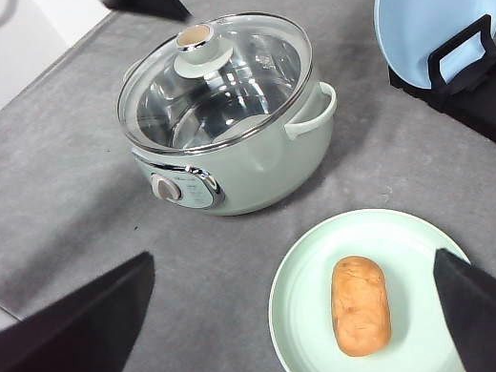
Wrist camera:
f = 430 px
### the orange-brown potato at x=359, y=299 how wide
5 centimeters.

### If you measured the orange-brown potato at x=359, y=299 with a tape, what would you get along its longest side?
9 centimeters.

